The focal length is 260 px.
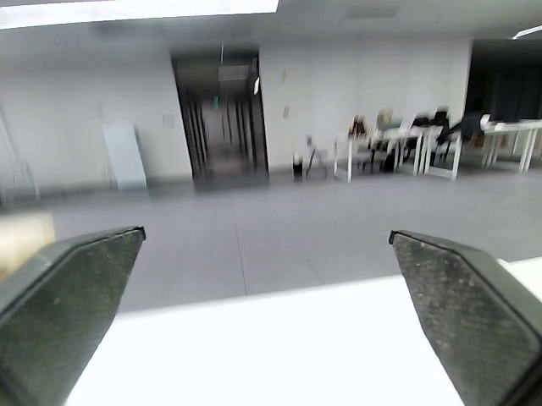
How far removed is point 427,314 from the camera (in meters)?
0.077

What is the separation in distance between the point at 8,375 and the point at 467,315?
0.096 m

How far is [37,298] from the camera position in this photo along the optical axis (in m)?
0.053

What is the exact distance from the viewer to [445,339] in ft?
0.227

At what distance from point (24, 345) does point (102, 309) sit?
0.028m

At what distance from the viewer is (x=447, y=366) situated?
6.9 centimetres

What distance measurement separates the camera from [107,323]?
0.078 m

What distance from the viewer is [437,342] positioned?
72 mm

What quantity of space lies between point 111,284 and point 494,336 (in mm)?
100

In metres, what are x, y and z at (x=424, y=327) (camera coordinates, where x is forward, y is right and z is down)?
(0.078, 0.047, 0.033)

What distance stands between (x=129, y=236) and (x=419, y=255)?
9.5 centimetres

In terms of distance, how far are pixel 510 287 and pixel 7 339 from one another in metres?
0.099

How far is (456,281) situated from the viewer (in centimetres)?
6.5

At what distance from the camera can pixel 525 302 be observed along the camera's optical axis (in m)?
0.051

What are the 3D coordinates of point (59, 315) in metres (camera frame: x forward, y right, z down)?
(0.059, -0.048, 0.022)

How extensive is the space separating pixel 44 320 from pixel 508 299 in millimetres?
97

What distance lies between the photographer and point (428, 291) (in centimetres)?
7.6

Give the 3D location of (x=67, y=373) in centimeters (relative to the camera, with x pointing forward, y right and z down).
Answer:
(6.0, -4.8, 3.7)
